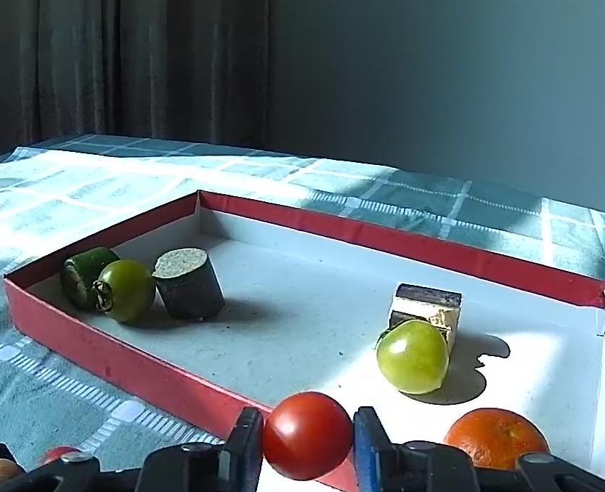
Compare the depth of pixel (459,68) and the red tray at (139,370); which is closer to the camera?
the red tray at (139,370)
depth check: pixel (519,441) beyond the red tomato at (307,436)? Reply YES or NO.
YES
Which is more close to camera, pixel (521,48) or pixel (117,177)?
pixel (117,177)
